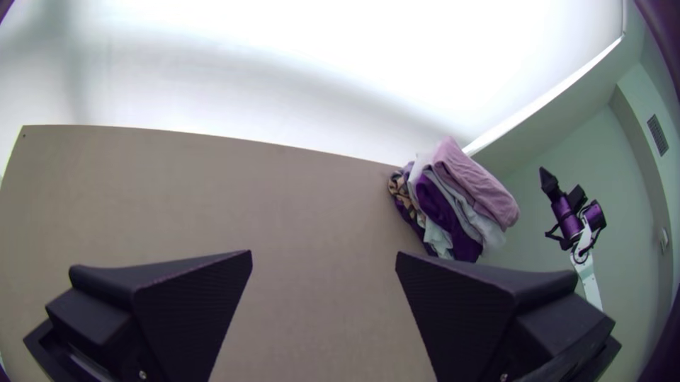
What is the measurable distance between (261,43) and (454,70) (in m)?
0.47

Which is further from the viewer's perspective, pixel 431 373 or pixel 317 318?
pixel 431 373

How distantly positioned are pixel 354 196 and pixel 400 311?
0.28 meters

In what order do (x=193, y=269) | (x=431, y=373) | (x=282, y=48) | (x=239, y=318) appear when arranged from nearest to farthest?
(x=193, y=269) → (x=239, y=318) → (x=282, y=48) → (x=431, y=373)

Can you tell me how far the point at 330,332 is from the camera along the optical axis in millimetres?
370

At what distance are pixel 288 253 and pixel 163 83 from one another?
39.0 centimetres

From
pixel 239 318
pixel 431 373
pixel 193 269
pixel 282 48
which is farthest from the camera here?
pixel 431 373

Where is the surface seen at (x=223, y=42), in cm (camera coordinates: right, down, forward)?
(-16.4, -25.4, 32.1)

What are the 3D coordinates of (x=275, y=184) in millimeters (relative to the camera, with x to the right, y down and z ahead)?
(-89, -20, 450)

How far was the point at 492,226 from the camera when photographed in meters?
0.51

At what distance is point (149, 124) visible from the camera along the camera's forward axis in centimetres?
39.0

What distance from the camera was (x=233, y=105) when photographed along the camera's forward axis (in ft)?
1.49

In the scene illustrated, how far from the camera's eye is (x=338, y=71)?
0.45 meters

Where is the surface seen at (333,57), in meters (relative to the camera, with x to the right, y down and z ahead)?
(0.020, -0.265, 0.416)

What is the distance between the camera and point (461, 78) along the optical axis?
0.53 metres

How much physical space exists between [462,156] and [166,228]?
0.66 m

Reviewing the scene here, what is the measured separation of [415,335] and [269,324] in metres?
0.34

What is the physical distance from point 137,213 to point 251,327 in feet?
0.79

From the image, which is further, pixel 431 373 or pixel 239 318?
pixel 431 373

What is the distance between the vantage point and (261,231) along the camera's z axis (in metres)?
0.39

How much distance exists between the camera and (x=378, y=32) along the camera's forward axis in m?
0.37

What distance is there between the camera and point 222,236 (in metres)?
0.35

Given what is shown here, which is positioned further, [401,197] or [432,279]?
[401,197]
